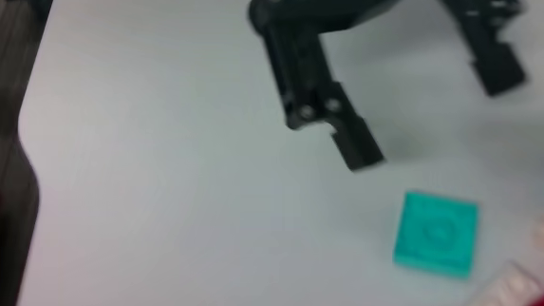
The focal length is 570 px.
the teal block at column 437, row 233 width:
3.1 cm.
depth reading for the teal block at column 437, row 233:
24.3 cm.
